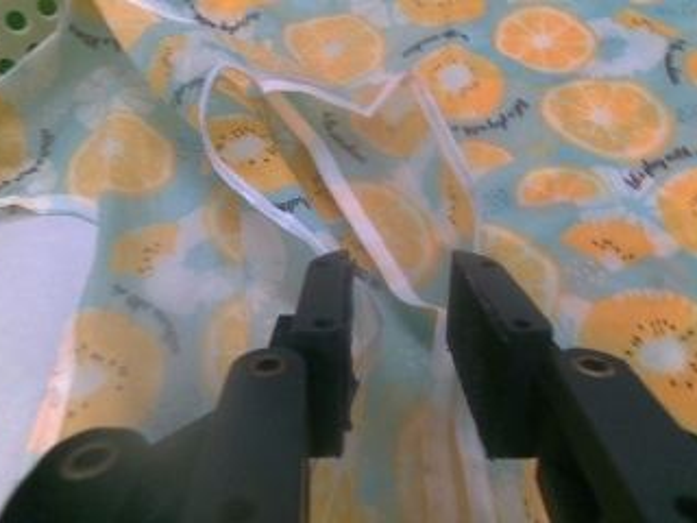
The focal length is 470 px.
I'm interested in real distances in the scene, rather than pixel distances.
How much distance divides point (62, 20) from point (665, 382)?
0.901 feet

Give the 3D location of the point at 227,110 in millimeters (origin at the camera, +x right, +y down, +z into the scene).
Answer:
(-43, -54, 171)

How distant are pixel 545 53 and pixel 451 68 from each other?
0.149 ft

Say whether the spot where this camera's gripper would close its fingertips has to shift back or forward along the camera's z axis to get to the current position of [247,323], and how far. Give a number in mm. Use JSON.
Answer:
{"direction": "forward", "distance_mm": 32}

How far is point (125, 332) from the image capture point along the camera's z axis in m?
0.15

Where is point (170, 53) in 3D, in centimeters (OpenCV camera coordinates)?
(-6.9, -8.1, 18.5)

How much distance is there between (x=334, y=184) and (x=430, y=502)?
105 millimetres

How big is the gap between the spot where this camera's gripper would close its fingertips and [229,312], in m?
0.06

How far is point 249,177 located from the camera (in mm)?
161

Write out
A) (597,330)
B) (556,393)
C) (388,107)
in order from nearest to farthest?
(556,393) → (597,330) → (388,107)

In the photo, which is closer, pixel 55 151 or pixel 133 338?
pixel 133 338

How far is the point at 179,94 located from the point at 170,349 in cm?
9.4

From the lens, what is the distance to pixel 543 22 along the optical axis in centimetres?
23.2

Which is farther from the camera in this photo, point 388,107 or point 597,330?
point 388,107

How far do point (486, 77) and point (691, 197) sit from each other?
9.8 cm

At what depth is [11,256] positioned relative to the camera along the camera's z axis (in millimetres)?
179

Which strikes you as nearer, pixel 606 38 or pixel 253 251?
pixel 253 251

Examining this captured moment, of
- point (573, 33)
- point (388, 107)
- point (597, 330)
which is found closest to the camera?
point (597, 330)

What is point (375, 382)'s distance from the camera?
0.410 feet

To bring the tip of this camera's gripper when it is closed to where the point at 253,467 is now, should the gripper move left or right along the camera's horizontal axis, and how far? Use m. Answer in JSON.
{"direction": "left", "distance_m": 0.021}

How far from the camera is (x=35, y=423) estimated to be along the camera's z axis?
143 mm

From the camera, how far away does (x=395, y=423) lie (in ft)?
0.37

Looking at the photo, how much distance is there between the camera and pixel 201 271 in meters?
0.16

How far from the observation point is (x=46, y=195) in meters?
0.19

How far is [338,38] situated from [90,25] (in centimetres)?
11.5

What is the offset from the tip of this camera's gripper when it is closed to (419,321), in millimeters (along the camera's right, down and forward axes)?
(10, 9, 28)

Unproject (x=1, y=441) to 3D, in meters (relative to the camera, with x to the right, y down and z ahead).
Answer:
(-0.104, 0.054, 0.142)
